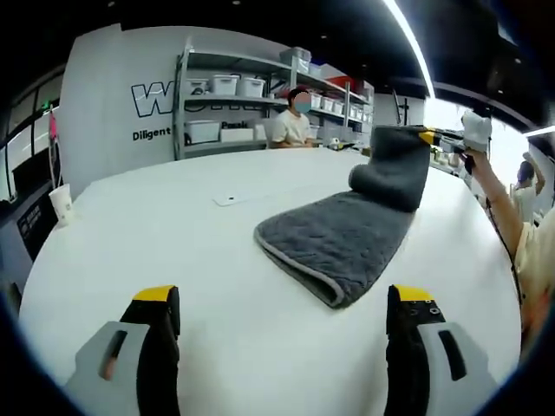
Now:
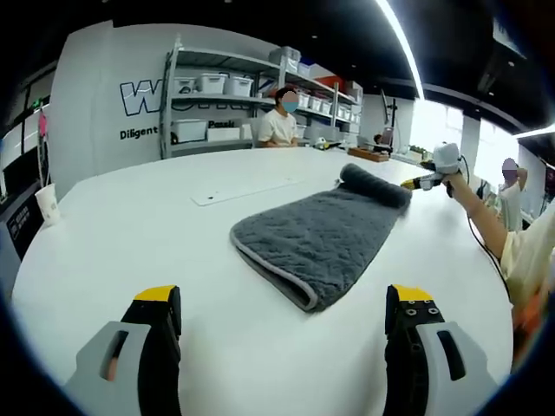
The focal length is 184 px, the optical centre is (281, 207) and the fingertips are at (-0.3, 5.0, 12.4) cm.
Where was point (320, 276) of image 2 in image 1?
[345, 274]
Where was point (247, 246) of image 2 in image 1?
[273, 245]
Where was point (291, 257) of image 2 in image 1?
[317, 256]
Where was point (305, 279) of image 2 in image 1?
[332, 276]
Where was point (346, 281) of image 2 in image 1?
[368, 278]
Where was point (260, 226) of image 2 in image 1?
[284, 226]
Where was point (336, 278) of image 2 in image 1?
[359, 276]
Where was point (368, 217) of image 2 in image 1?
[384, 218]
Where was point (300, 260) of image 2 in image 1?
[325, 258]
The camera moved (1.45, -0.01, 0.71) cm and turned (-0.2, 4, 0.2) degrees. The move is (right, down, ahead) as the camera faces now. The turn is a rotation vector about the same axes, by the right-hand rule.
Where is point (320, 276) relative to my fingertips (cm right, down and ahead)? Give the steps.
Match in image 1: (345, 274)
Lens distortion: too large to triangulate
Depth ~ 16.3 cm
Right of the camera ~ 3.8 cm
Down from the camera ~ 6.6 cm
From the fingertips = (right, down, depth) - fingertips = (3.8, 6.6, 16.3) - (-0.3, 5.0, 12.4) = (4.1, 1.6, 3.9) cm
Between the fingers? no
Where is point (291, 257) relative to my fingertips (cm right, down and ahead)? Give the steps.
Match in image 1: (317, 256)
Lens distortion: too large to triangulate
Depth ~ 18.9 cm
Right of the camera ~ 1.1 cm
Down from the camera ~ 5.3 cm
From the fingertips = (right, down, depth) - fingertips = (1.1, 5.3, 18.9) - (-0.3, 5.0, 12.4) = (1.4, 0.3, 6.5) cm
Between the fingers? no
